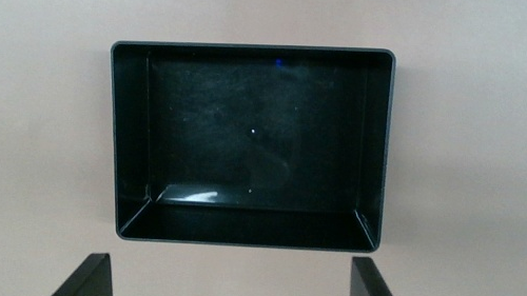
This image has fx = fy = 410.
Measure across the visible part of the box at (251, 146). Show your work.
True size: about 32.6 cm
Edges: (115, 141), (386, 151)
Apparent size = sqrt((386 - 115)^2 + (151 - 141)^2) = 271 px
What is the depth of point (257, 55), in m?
0.53
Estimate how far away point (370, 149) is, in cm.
53.1
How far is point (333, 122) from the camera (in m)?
0.56
